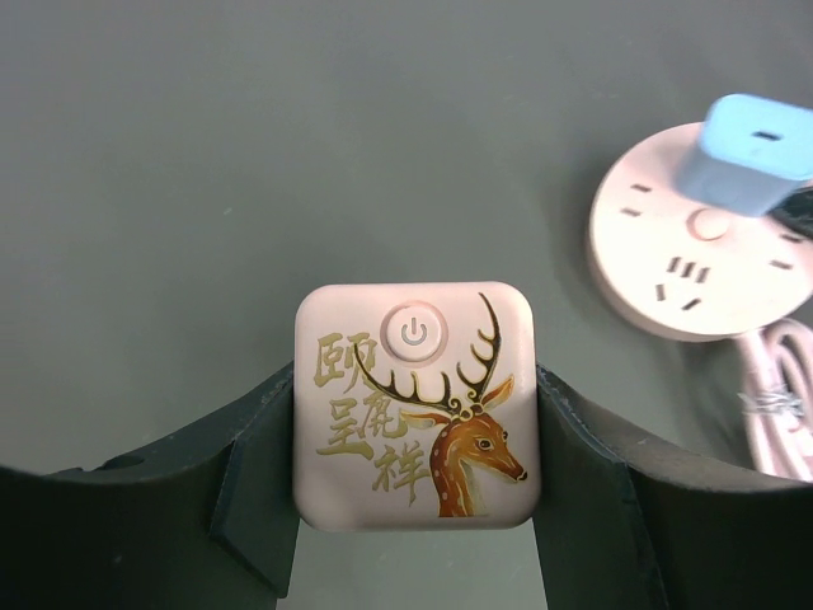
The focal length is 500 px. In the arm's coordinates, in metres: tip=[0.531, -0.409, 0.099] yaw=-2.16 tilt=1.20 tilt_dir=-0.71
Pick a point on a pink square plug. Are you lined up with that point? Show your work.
Pink square plug: pixel (417, 404)
Spot straight below the gripper: (416, 369)
Gap right in the image ≈ -0.011 m
Gap up in the image ≈ -0.014 m
Image right, in the arm's axes = (cos(yaw), sin(yaw)) = (cos(-2.16), sin(-2.16)) = (-0.556, -0.831)
Image up, in the arm's axes = (-sin(yaw), cos(yaw)) = (0.831, -0.556)
Move = gap right × image right + gap up × image up = -0.011 × (-0.556, -0.831) + (-0.014) × (0.831, -0.556) = (-0.006, 0.017) m
Target = tip + move = (0.531, -0.409) + (-0.006, 0.017) = (0.525, -0.392) m
Distance to move = √((-0.006)² + 0.017²) = 0.018 m
Lined up (within 0.02 m)? 0.018 < 0.02, so yes
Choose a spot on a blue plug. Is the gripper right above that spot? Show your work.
Blue plug: pixel (760, 155)
Spot straight below the gripper: (416, 369)
Gap right in the image ≈ 0.126 m
Gap up in the image ≈ 0.083 m
Image right, in the arm's axes = (cos(yaw), sin(yaw)) = (cos(-2.16), sin(-2.16)) = (-0.556, -0.831)
Image up, in the arm's axes = (-sin(yaw), cos(yaw)) = (0.831, -0.556)
Move = gap right × image right + gap up × image up = 0.126 × (-0.556, -0.831) + 0.083 × (0.831, -0.556) = (-0.001, -0.151) m
Target = tip + move = (0.531, -0.409) + (-0.001, -0.151) = (0.530, -0.560) m
Distance to move = √((-0.001)² + (-0.151)²) = 0.151 m
Lined up (within 0.02 m)? 0.151 ≥ 0.02, so no
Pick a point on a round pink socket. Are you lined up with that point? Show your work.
Round pink socket: pixel (692, 270)
Spot straight below the gripper: (416, 369)
Gap right in the image ≈ 0.133 m
Gap up in the image ≈ 0.055 m
Image right, in the arm's axes = (cos(yaw), sin(yaw)) = (cos(-2.16), sin(-2.16)) = (-0.556, -0.831)
Image up, in the arm's axes = (-sin(yaw), cos(yaw)) = (0.831, -0.556)
Move = gap right × image right + gap up × image up = 0.133 × (-0.556, -0.831) + 0.055 × (0.831, -0.556) = (-0.028, -0.141) m
Target = tip + move = (0.531, -0.409) + (-0.028, -0.141) = (0.503, -0.550) m
Distance to move = √((-0.028)² + (-0.141)²) = 0.144 m
Lined up (within 0.02 m)? 0.144 ≥ 0.02, so no
